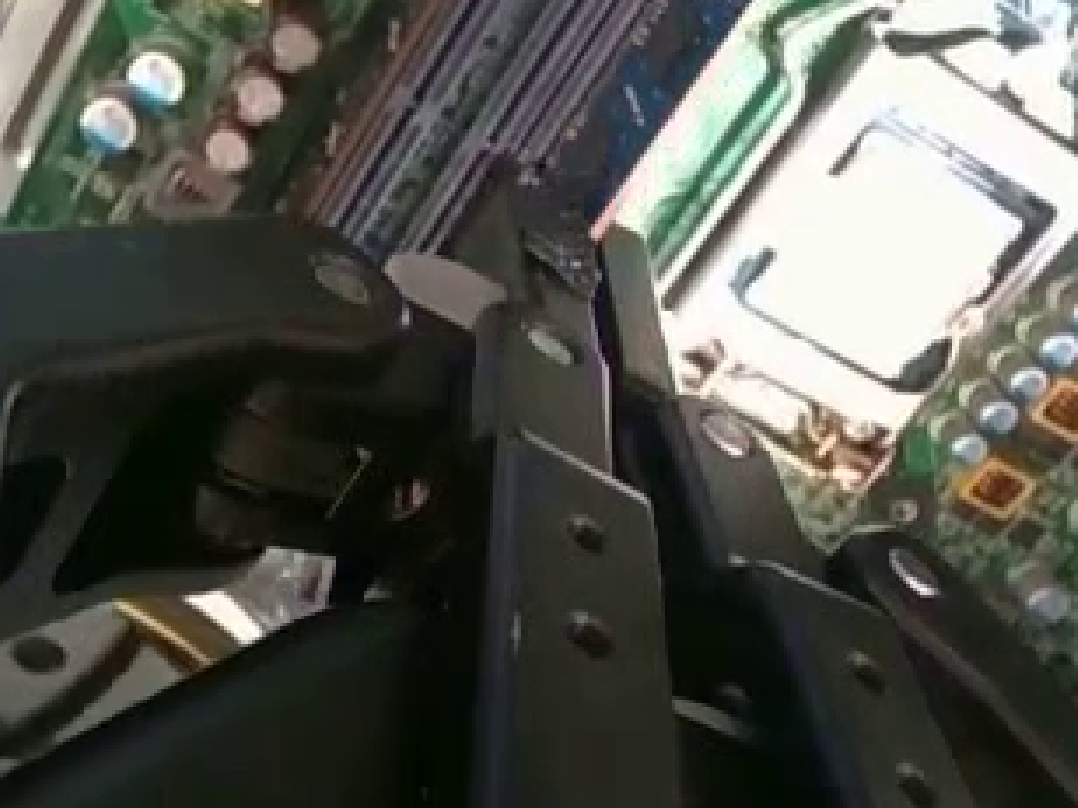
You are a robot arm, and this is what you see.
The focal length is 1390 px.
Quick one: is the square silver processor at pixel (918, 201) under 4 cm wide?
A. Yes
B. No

B. No

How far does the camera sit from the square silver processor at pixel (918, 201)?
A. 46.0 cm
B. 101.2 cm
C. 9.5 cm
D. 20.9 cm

D. 20.9 cm

